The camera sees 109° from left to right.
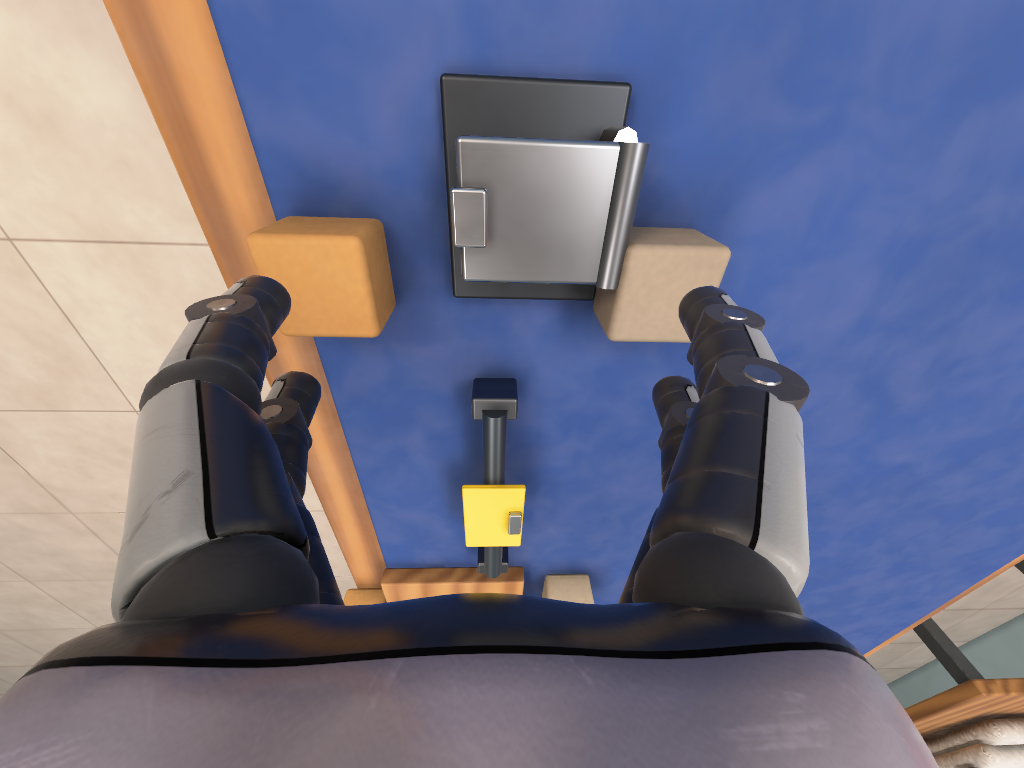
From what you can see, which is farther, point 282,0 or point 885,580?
point 885,580

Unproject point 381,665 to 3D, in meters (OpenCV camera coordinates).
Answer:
(-0.010, 0.022, 0.029)

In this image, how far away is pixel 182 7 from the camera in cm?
18.1

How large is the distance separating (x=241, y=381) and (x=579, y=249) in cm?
17.2

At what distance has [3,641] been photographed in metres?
2.378

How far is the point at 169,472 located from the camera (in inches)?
1.96

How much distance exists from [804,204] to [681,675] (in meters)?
0.299

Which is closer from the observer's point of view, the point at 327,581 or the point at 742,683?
the point at 742,683

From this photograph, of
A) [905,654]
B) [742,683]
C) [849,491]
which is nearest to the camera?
[742,683]

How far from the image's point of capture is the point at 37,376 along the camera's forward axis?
1.223m

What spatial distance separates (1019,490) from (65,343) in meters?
2.150

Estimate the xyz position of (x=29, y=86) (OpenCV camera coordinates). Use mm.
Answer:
(-1057, -652, 796)

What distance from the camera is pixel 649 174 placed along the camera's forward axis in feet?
0.717

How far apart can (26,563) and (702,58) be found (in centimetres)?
327.2

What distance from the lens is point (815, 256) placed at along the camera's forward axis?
25.1cm

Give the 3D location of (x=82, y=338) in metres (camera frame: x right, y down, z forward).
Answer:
(-1.357, -0.144, 1.148)

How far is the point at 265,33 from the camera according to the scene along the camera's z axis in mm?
178

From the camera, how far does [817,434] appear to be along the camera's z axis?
35.3cm

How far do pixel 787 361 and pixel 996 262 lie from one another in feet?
0.461

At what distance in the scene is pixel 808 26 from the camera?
0.183m

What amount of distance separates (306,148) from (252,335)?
0.174 metres

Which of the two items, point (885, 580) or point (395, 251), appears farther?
point (885, 580)

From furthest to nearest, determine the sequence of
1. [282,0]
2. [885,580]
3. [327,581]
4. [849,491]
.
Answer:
[885,580] > [849,491] > [282,0] > [327,581]
